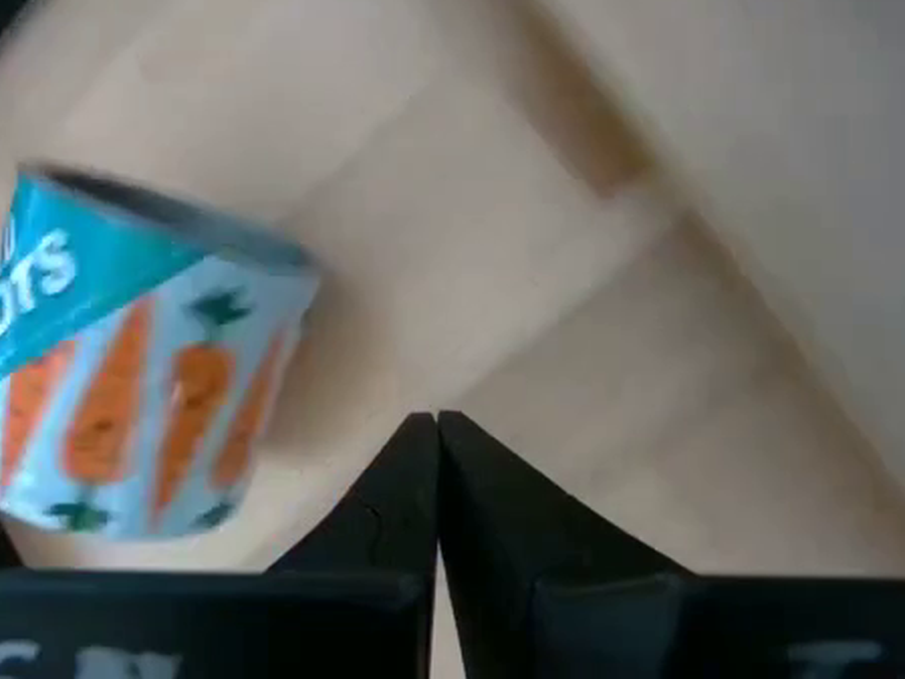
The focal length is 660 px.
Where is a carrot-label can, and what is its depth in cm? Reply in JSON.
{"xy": [148, 303], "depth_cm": 11.8}
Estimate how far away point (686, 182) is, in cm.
13.9
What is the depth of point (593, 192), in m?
0.145
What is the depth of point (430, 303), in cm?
15.8
